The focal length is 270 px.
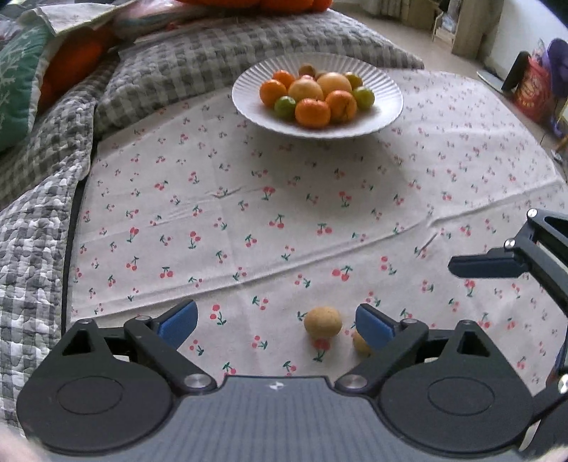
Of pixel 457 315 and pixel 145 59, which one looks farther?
pixel 145 59

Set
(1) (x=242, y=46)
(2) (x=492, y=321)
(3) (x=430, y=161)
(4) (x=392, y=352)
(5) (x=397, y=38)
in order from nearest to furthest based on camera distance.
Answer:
(4) (x=392, y=352) → (2) (x=492, y=321) → (3) (x=430, y=161) → (1) (x=242, y=46) → (5) (x=397, y=38)

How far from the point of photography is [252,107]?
28.3 cm

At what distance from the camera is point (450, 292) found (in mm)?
201

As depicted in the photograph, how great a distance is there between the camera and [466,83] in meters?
0.373

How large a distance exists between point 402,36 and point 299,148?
6.388 feet

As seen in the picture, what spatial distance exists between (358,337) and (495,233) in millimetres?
209

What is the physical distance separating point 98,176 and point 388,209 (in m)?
0.373

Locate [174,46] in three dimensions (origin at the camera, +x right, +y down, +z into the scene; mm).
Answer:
(-177, -345, 342)

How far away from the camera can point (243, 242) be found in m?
0.243

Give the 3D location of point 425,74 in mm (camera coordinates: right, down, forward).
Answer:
(285, -322, 370)

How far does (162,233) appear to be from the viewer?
0.255m

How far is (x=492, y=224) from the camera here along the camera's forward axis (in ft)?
0.754

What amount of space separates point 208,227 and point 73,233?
18.9 cm

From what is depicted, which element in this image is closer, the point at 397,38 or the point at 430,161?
the point at 430,161

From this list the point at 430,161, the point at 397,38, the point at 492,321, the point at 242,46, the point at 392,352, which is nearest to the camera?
the point at 392,352

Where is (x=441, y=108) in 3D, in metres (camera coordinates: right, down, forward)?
(0.269, -0.219, 0.328)

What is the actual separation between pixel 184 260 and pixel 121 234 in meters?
0.091

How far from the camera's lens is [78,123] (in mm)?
288

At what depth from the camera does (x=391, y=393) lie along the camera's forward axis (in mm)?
50

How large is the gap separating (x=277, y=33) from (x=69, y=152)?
0.378 m

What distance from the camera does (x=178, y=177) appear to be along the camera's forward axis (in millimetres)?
287

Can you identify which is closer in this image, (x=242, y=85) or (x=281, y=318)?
(x=281, y=318)
